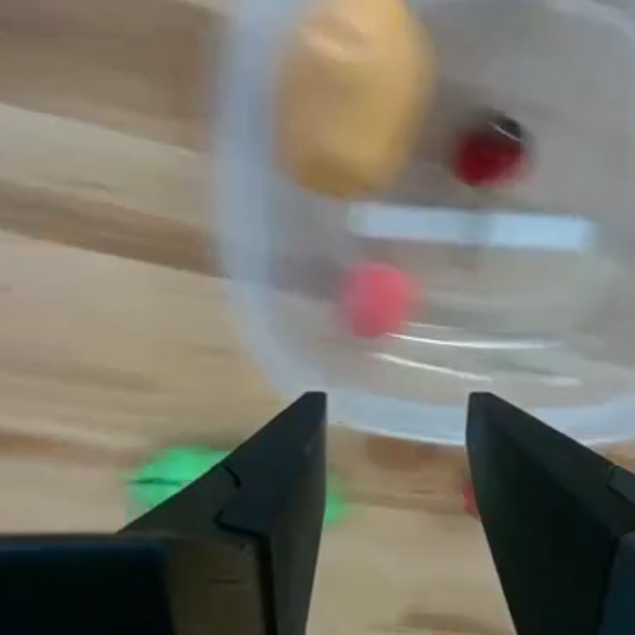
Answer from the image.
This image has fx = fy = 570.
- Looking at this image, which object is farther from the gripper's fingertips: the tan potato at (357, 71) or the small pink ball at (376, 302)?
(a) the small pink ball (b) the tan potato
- a
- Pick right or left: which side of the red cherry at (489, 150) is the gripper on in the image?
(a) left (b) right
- a
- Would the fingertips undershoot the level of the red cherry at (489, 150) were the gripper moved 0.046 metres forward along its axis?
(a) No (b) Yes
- b
